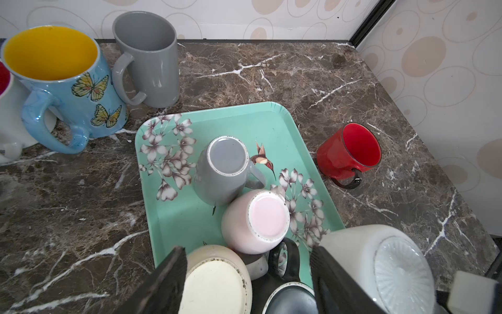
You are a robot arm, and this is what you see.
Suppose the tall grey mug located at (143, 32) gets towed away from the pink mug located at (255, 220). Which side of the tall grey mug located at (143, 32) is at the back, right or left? Right.
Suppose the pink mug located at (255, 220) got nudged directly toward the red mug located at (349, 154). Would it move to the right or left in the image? Right.
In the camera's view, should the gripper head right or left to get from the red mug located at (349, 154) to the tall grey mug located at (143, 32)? Left.
